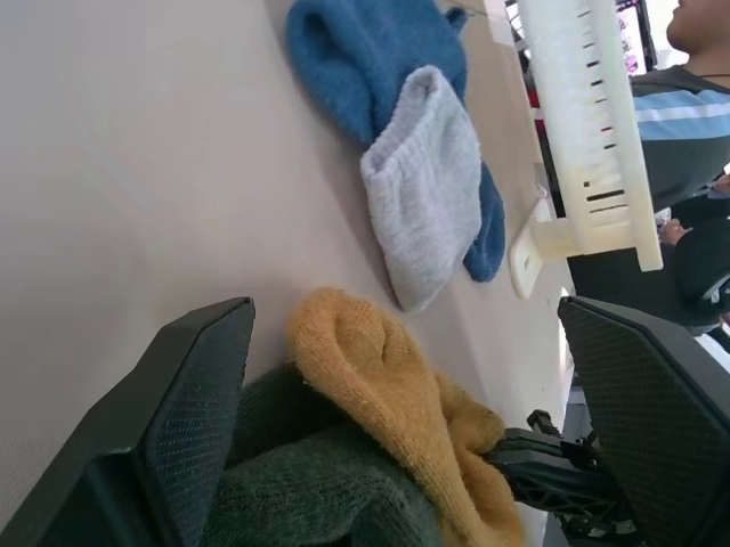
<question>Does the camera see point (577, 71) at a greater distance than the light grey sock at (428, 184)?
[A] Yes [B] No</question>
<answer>A</answer>
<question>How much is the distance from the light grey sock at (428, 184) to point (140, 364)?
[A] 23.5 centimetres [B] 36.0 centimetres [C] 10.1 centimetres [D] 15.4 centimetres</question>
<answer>D</answer>
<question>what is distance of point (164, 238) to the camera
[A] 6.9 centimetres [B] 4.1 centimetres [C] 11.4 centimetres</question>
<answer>C</answer>
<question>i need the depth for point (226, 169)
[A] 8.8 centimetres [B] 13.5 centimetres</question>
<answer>B</answer>
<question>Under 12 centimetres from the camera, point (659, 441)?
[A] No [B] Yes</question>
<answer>B</answer>
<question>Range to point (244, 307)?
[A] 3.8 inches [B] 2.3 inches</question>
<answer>A</answer>
